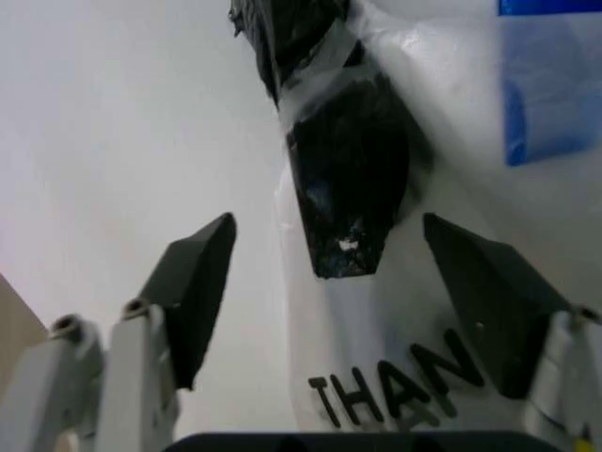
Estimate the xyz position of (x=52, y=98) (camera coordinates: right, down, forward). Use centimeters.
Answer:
(-22.1, -8.9, 27.2)

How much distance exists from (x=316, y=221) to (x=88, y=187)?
28.7 centimetres

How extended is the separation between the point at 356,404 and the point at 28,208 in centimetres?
47.5

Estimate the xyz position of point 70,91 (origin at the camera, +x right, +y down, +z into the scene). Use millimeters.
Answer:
(-192, -87, 255)

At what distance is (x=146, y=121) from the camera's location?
0.225 meters

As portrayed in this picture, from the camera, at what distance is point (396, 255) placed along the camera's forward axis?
149 millimetres

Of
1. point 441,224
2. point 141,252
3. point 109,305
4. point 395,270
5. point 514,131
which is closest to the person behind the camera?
point 514,131

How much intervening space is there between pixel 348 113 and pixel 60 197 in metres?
0.374

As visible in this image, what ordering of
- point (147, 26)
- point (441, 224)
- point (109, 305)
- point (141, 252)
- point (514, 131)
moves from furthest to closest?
point (109, 305) → point (141, 252) → point (147, 26) → point (441, 224) → point (514, 131)

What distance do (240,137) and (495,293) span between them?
0.485 ft

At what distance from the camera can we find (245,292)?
252 mm

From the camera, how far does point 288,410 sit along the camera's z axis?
0.968ft

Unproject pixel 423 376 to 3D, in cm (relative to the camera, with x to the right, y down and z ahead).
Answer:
(6.6, 5.7, 15.9)

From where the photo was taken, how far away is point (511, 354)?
0.278ft

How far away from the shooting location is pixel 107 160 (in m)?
0.272

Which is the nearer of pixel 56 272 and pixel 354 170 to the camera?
pixel 354 170

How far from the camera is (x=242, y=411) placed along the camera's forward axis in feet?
1.138

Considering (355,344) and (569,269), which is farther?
(355,344)

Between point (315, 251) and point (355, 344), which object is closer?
point (315, 251)

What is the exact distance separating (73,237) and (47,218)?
0.177ft

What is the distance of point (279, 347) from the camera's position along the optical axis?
26.1 centimetres

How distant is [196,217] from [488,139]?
0.664 feet

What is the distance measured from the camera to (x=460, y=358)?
15.1cm
